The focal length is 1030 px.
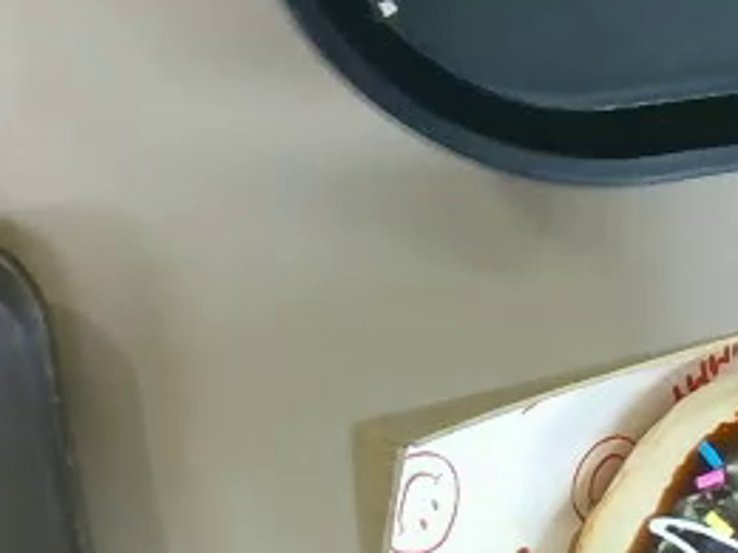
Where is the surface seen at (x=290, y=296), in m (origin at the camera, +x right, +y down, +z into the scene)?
(-0.025, 0.006, 0.335)

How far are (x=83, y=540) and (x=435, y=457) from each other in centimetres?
23.8

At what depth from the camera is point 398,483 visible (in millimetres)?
139

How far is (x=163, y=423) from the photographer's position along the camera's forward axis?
0.342 metres

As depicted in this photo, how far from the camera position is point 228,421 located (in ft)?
1.119

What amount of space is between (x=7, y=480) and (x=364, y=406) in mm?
129

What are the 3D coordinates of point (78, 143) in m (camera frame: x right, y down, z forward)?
(-0.095, -0.046, 0.329)

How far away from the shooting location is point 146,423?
1.121ft

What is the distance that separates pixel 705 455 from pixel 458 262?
7.11 inches

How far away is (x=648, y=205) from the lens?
328 mm

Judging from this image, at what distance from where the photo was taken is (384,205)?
33.0 centimetres

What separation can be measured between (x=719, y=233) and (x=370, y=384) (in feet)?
0.415

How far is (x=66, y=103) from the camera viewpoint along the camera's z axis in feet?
1.076

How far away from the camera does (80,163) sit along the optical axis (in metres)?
0.330

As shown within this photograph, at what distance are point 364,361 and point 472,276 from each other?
45 millimetres

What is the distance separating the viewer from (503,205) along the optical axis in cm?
33.0

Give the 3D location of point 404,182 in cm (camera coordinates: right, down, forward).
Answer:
(1.1, -3.0, 32.9)

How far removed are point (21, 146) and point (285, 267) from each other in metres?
0.098
